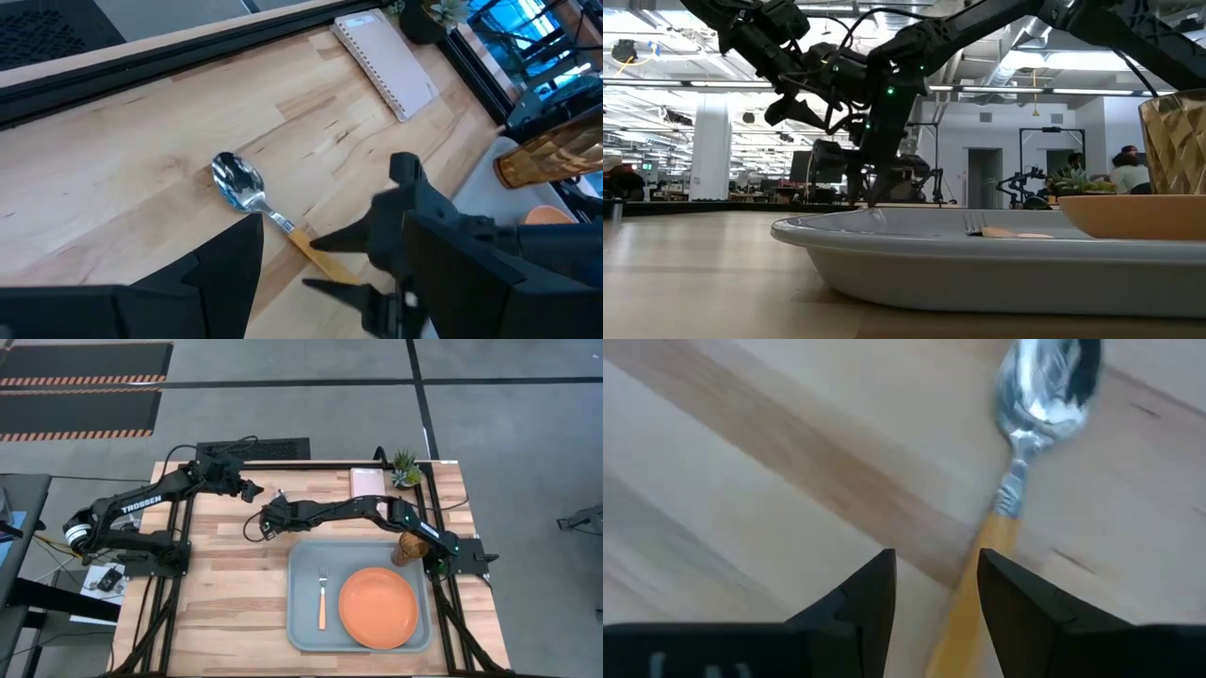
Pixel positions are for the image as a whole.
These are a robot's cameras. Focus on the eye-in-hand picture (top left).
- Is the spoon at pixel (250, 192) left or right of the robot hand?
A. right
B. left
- B.
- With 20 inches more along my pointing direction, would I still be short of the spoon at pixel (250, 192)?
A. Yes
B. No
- B.
